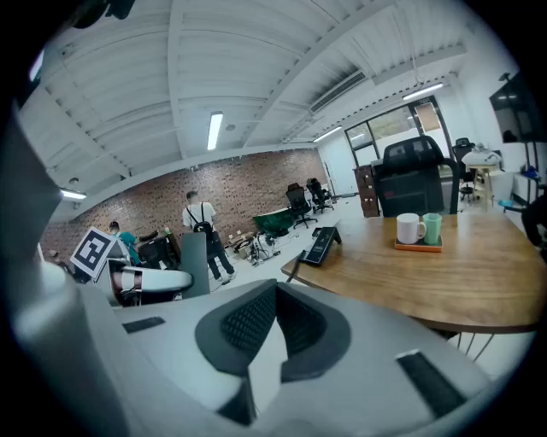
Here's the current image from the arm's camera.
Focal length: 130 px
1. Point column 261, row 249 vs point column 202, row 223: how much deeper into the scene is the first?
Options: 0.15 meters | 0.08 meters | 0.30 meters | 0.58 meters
0.58 meters
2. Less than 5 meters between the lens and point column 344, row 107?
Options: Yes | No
Yes
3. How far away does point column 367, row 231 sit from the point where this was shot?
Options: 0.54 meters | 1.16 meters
0.54 meters
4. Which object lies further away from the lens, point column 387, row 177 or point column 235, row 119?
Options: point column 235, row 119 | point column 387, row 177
point column 235, row 119
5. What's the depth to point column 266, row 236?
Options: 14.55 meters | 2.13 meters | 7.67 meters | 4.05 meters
2.13 meters
